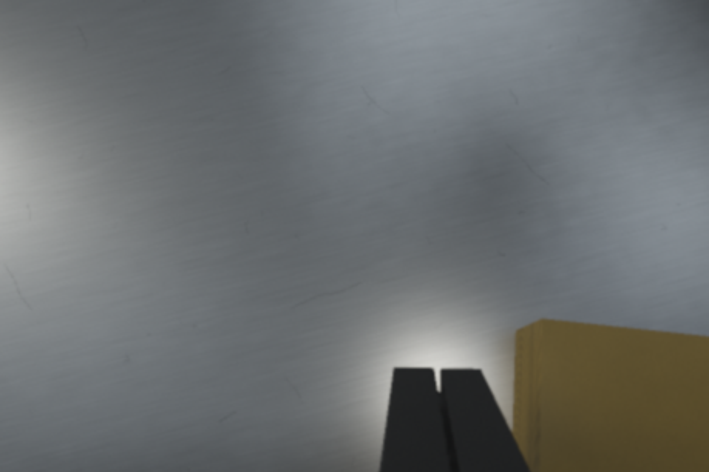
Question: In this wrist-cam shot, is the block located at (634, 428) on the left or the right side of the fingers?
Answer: Right.

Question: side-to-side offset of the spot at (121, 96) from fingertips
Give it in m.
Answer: Left: 0.112 meters.

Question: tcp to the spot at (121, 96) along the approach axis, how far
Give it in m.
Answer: 0.084 meters.

